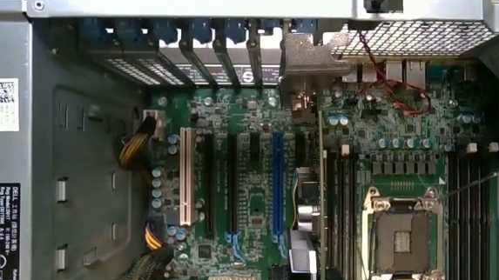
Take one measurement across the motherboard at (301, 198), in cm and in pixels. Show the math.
True span ≈ 32.1 cm
Opposite edges: (151, 198), (494, 198)
Span in the image = 494 - 151 = 343 px
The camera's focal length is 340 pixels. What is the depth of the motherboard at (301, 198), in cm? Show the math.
Depth = focal length · true span / span in the image = 340 · 32.1 / 343 = 31.8 cm
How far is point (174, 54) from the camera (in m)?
0.22
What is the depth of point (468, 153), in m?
0.31
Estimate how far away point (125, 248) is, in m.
0.28
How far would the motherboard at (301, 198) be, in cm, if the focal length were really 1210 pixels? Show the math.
Depth = focal length · true span / span in the image = 1210 · 32.1 / 343 = 113.2 cm
